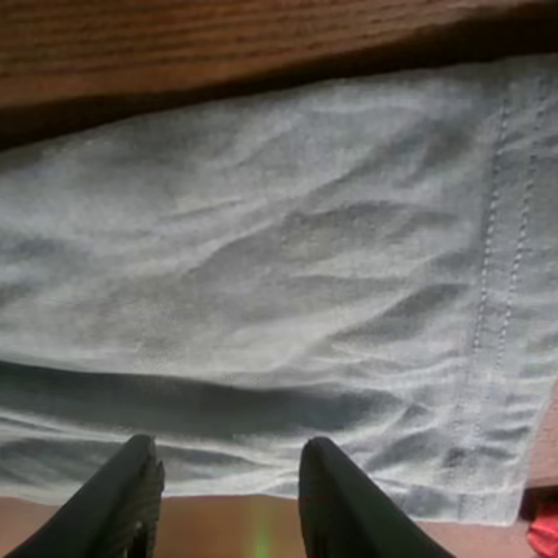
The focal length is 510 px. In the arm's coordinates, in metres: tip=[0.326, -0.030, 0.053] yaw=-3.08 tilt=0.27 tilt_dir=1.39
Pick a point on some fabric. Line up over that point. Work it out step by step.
Fabric: at (241, 276)
Where the gripper would land: (242, 278)
Error right in the picture: about -0.001 m
Error up in the picture: about 0.001 m
Picture right, in the arm's axes = (cos(yaw), sin(yaw)) = (cos(-3.08), sin(-3.08)) = (-0.998, -0.062)
Picture up, in the arm's axes = (-sin(yaw), cos(yaw)) = (0.062, -0.998)
Move = error right * picture right + error up * picture up = -0.001 * (-0.998, -0.062) + 0.001 * (0.062, -0.998) = (0.001, -0.001) m
Goal = tip + move = (0.326, -0.030) + (0.001, -0.001) = (0.327, -0.031) m
Length of the move = sqrt(0.001^2 + (-0.001)^2) = 0.001 m
Lined up before the move (within 0.02 m)? 0.001 < 0.02, so yes
